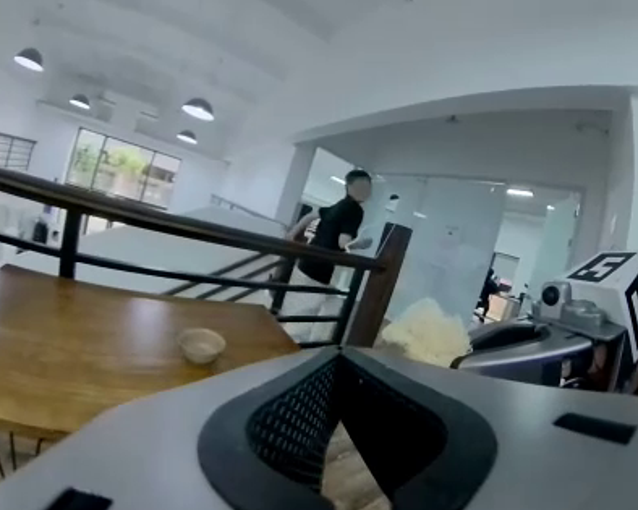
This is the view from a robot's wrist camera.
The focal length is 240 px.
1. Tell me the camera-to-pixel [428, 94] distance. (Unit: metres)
Pixel [428, 94] sits 1.40 metres from the camera.
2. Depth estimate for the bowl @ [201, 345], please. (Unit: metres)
Along the camera's viewing axis, the bowl @ [201, 345] is 0.62 metres out.
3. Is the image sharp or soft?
Soft and slightly blurry
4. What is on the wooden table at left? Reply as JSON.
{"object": "bowl"}
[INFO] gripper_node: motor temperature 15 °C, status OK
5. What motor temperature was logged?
15 °C
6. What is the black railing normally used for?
It keeps people from falling over the edge.
